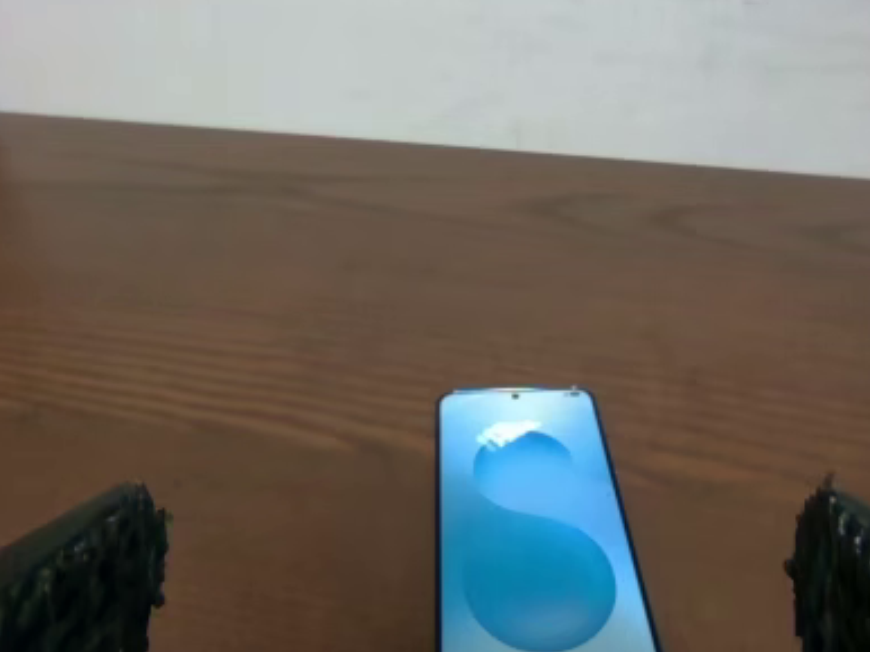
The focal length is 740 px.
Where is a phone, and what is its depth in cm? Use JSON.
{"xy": [542, 605], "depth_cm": 25.6}
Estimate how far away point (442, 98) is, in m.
0.60
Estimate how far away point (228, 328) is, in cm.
39.9
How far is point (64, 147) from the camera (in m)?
0.60
